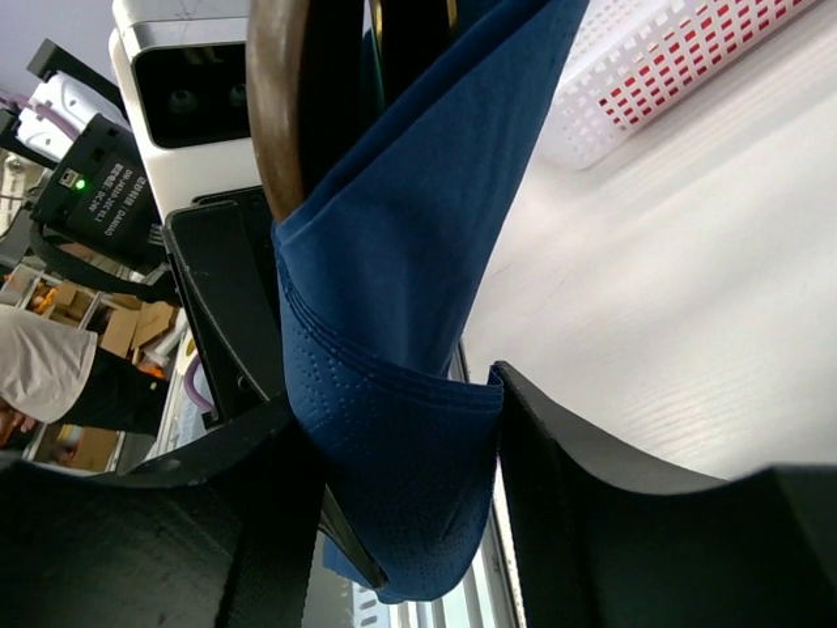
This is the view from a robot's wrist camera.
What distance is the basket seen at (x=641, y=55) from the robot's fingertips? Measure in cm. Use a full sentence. Measured from the fingertips, the basket is 30.2 centimeters away.
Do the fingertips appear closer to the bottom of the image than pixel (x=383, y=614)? No.
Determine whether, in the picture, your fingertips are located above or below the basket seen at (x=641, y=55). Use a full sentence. The fingertips appear below the basket seen at (x=641, y=55) in the picture.
